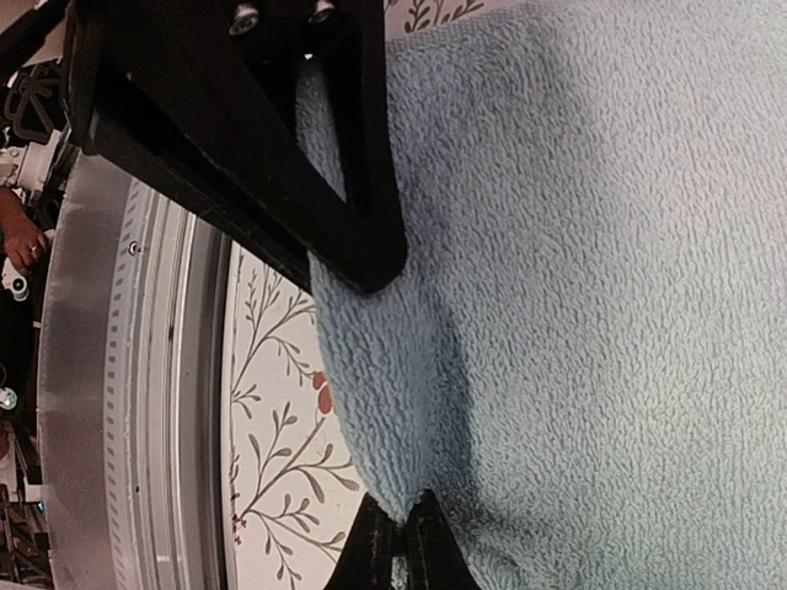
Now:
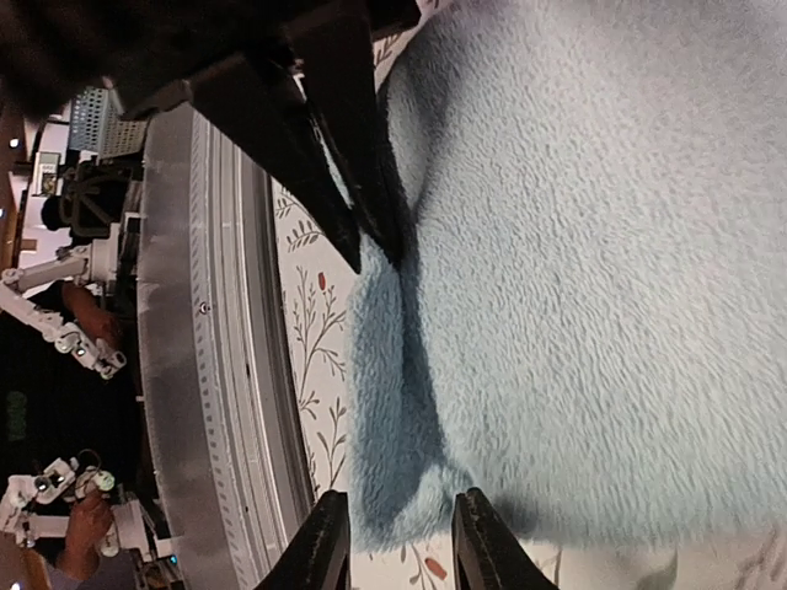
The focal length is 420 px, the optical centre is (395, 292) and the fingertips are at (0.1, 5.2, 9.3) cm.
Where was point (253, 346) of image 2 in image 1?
[185, 309]
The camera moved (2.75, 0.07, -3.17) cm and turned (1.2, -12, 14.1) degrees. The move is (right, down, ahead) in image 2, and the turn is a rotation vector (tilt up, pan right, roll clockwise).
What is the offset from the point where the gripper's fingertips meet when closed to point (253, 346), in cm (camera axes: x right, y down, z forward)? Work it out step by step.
Match in image 1: (185, 309)
Lens distortion: too large to triangulate
Depth: about 24.5 cm
Right of the camera: about -8.6 cm
Down from the camera: about 3.3 cm
Offset = (right, down, depth) - fingertips = (-8.6, 3.3, 24.5) - (0.1, 5.2, 9.3) = (-8.7, -1.9, 15.2) cm
Between the fingers? no
